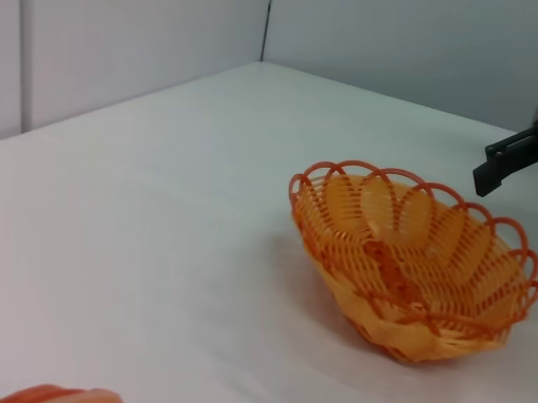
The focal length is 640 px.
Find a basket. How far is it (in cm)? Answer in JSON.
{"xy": [411, 256], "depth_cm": 40.0}
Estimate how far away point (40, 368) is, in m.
0.279
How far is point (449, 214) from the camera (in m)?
0.402
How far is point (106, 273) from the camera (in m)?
0.350
